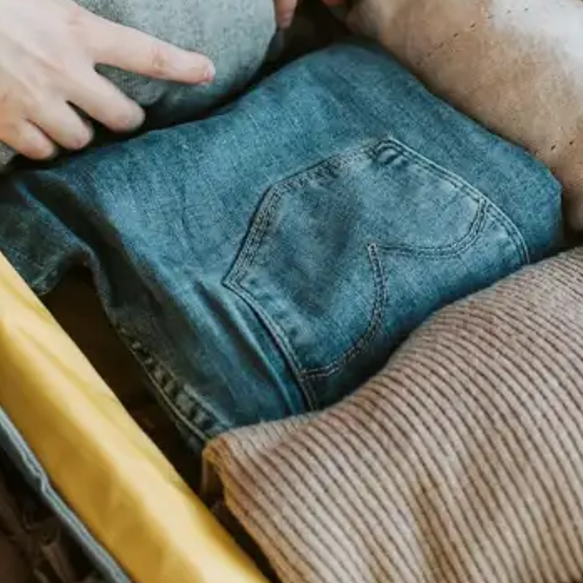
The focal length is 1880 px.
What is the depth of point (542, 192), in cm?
90.2
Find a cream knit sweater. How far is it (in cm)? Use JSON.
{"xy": [520, 62], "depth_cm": 93.0}
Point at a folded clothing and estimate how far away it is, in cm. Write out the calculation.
Pixel: (274, 233)
Edges: (29, 283), (555, 182)
Span in pixels = sqrt((555 - 29)^2 + (283 - 182)^2) = 536 px
True span ≈ 25.7 cm
Distance from the camera = focal length * true span / span in pixels = 1880 * 25.7 / 536 = 90.1 cm
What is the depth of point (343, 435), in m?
0.81
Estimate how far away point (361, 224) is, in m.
0.89
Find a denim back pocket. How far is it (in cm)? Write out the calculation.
Pixel: (366, 259)
Edges: (259, 316), (483, 196)
Span in pixels = sqrt((483 - 259)^2 + (316 - 196)^2) = 254 px
True span ≈ 12.0 cm
Distance from the camera = focal length * true span / span in pixels = 1880 * 12.0 / 254 = 88.8 cm
